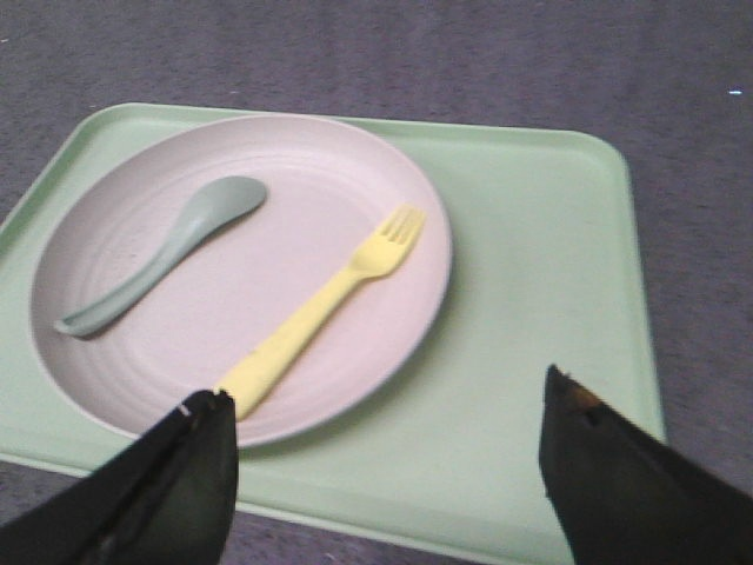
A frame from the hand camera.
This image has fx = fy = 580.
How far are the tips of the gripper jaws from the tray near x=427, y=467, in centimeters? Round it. 16 centimeters.
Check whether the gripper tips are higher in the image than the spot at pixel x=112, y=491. Yes.
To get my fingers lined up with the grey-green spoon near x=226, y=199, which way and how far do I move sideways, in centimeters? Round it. 10 centimeters to the left.
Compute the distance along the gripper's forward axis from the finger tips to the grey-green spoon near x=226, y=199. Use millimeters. 253 millimeters.
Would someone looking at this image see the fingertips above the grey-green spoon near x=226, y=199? No.
